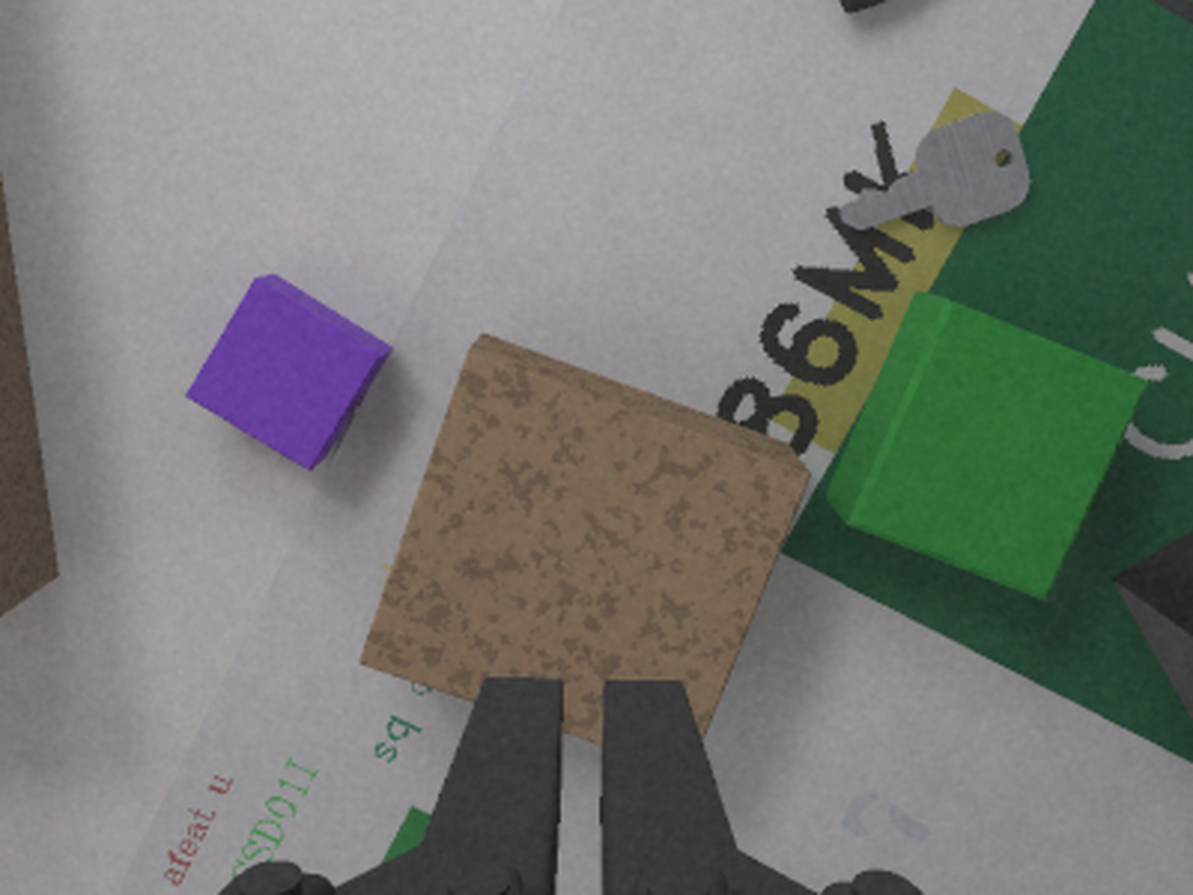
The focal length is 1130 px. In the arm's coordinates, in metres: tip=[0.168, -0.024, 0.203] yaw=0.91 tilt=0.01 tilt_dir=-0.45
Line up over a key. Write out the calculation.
Key: pixel (952, 177)
Spot straight below the gripper: (586, 499)
Offset right in the picture: about 0.080 m
Offset up in the picture: about 0.068 m
Picture right, in the arm's axes = (cos(yaw), sin(yaw)) = (cos(0.91), sin(0.91)) = (0.614, 0.790)
Picture up, in the arm's axes = (-sin(yaw), cos(yaw)) = (-0.790, 0.614)
Move = offset right * picture right + offset up * picture up = 0.080 * (0.614, 0.790) + 0.068 * (-0.790, 0.614) = (-0.005, 0.105) m
Goal = tip + move = (0.168, -0.024) + (-0.005, 0.105) = (0.163, 0.081) m
Length of the move = sqrt((-0.005)^2 + 0.105^2) = 0.105 m
Lined up before the move (within 0.02 m)? 0.105 >= 0.02, so no
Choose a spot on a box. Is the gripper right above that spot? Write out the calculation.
Box: pixel (583, 538)
Spot straight below the gripper: (586, 499)
Offset right in the picture: about 0.000 m
Offset up in the picture: about -0.008 m
Picture right, in the arm's axes = (cos(yaw), sin(yaw)) = (cos(0.91), sin(0.91)) = (0.614, 0.790)
Picture up, in the arm's axes = (-sin(yaw), cos(yaw)) = (-0.790, 0.614)
Move = offset right * picture right + offset up * picture up = 0.000 * (0.614, 0.790) + (-0.008) * (-0.790, 0.614) = (0.006, -0.005) m
Goal = tip + move = (0.168, -0.024) + (0.006, -0.005) = (0.174, -0.029) m
Length of the move = sqrt(0.006^2 + (-0.005)^2) = 0.008 m
Lined up (within 0.02 m)? 0.008 < 0.02, so yes
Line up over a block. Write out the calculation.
Block: pixel (287, 371)
Spot straight below the gripper: (586, 499)
Offset right in the picture: about -0.065 m
Offset up in the picture: about 0.023 m
Picture right, in the arm's axes = (cos(yaw), sin(yaw)) = (cos(0.91), sin(0.91)) = (0.614, 0.790)
Picture up, in the arm's axes = (-sin(yaw), cos(yaw)) = (-0.790, 0.614)
Move = offset right * picture right + offset up * picture up = -0.065 * (0.614, 0.790) + 0.023 * (-0.790, 0.614) = (-0.058, -0.037) m
Goal = tip + move = (0.168, -0.024) + (-0.058, -0.037) = (0.110, -0.061) m
Length of the move = sqrt((-0.058)^2 + (-0.037)^2) = 0.069 m
Lined up before the move (within 0.02 m)? 0.069 >= 0.02, so no
